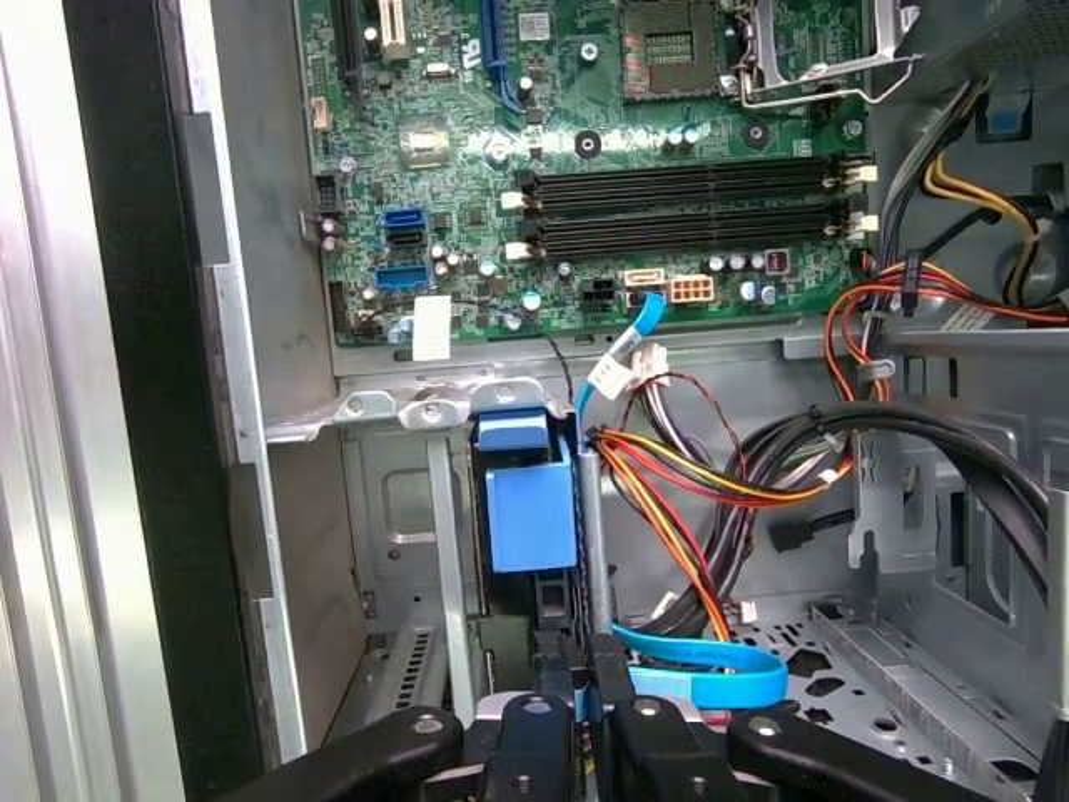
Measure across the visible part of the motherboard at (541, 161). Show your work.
Real span ≈ 24.5 cm
Opposite edges: (314, 173), (863, 146)
Span in pixels = √((863 - 314)² + (173 - 146)²) = 550 px
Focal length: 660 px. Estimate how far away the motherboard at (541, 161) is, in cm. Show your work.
Depth = focal length · real span / span in pixels = 660 · 24.5 / 550 = 29.4 cm
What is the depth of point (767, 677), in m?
0.195
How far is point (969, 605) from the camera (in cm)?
25.5
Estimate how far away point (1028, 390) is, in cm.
21.6
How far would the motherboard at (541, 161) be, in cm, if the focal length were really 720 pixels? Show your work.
Depth = focal length · real span / span in pixels = 720 · 24.5 / 550 = 32.1 cm
